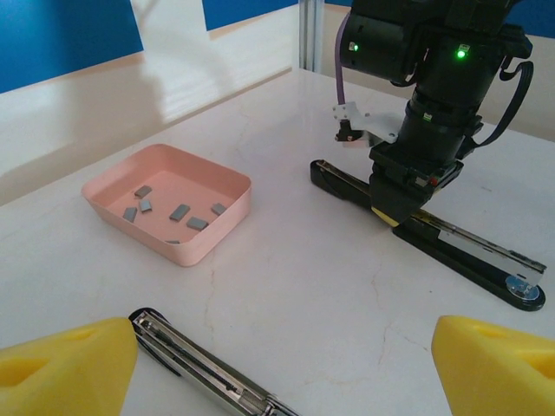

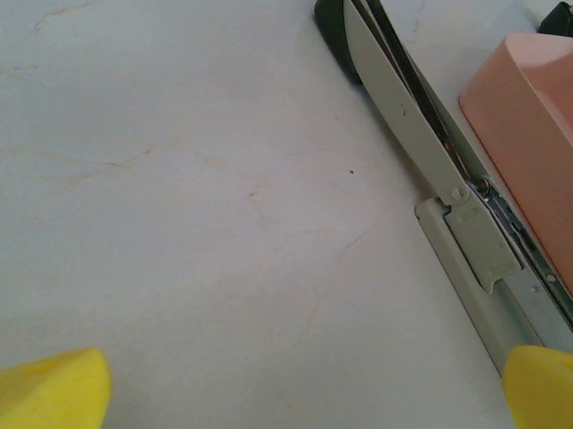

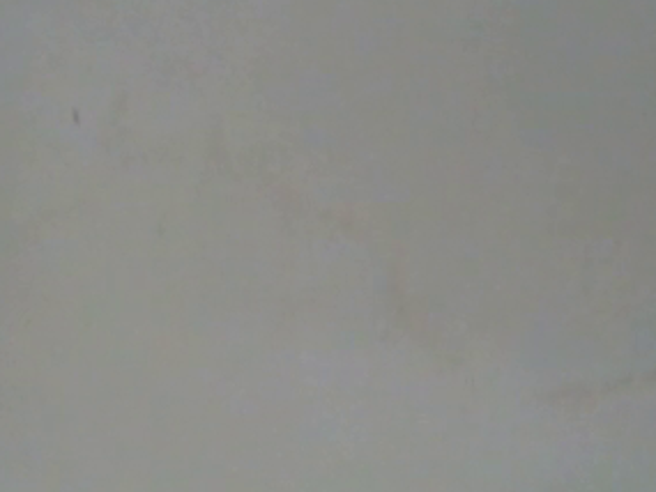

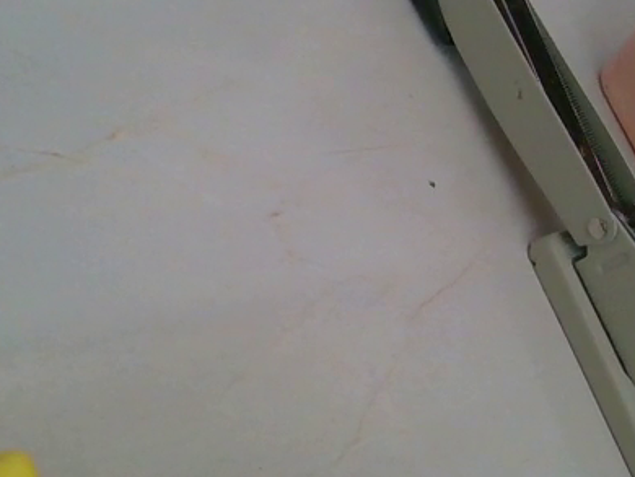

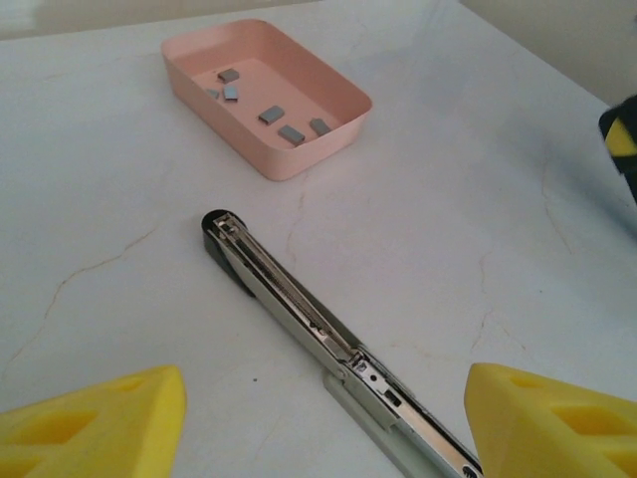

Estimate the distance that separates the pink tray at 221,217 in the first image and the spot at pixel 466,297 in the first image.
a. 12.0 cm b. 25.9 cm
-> b
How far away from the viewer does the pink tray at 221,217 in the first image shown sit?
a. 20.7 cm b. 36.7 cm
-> b
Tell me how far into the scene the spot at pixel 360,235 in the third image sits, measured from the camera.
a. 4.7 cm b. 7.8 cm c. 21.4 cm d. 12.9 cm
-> c
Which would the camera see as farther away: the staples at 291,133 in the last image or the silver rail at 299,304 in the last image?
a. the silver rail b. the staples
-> b
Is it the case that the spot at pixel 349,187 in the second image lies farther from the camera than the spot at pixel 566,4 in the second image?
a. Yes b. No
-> b
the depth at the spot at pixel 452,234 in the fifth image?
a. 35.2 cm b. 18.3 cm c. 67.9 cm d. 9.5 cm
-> a
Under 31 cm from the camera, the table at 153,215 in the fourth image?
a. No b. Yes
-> b
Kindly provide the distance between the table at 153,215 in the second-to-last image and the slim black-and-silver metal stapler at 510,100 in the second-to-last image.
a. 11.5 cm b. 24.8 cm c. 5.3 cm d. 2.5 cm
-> a
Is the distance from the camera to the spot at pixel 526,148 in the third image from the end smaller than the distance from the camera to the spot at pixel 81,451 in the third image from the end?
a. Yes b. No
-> a
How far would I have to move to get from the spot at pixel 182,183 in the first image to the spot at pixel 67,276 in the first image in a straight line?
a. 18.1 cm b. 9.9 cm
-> a
